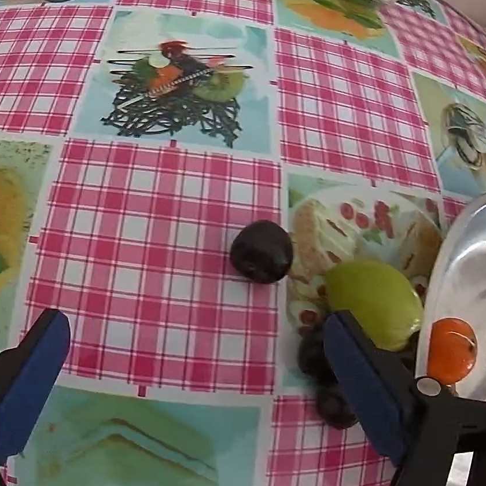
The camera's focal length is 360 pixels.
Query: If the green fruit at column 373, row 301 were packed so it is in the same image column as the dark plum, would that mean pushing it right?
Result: No
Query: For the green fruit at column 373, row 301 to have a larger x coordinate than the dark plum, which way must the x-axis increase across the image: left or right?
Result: Right
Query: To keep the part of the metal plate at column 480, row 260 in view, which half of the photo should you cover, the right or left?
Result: Left
